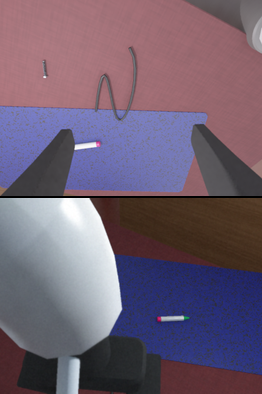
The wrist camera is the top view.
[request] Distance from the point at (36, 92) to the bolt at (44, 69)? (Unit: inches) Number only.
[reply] 2.6
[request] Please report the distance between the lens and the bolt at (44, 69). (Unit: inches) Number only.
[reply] 14.7
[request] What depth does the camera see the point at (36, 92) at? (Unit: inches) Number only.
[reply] 16.1
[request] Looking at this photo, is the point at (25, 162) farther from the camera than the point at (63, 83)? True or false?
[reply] true
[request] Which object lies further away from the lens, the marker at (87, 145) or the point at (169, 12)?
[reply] marker at (87, 145)
